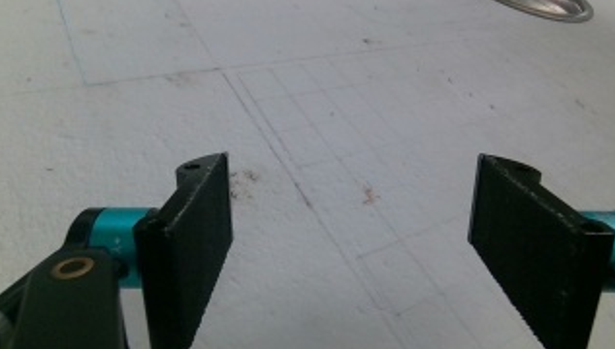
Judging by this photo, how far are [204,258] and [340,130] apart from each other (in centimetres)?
13.1

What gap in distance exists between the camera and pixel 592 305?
2.80 inches

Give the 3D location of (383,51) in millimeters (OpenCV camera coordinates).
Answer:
(49, -81, 271)

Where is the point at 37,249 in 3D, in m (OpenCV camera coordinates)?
(-0.084, 0.023, 0.130)

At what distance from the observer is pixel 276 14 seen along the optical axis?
278 millimetres

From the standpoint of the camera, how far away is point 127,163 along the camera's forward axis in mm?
162

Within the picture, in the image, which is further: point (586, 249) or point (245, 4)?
point (245, 4)

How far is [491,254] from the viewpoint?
0.098 m

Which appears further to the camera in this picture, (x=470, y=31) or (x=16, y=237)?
(x=470, y=31)

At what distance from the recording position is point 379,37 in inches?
11.19

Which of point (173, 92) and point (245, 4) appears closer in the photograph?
point (173, 92)

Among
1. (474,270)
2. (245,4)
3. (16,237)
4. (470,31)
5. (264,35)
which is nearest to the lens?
(16,237)

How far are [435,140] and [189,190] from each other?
0.162 m

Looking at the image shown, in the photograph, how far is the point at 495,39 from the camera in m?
0.325

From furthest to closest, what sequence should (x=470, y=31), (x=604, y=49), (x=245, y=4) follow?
1. (x=604, y=49)
2. (x=470, y=31)
3. (x=245, y=4)

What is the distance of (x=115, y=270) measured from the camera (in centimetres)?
6.5

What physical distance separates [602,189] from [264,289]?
0.610 ft

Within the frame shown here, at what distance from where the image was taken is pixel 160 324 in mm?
71

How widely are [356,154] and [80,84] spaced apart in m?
0.129

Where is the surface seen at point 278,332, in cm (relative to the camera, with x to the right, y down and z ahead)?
(-0.9, 4.8, 12.8)

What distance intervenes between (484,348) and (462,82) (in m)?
0.176

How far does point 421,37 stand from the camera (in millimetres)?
298

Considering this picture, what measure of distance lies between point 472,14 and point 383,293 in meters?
0.297
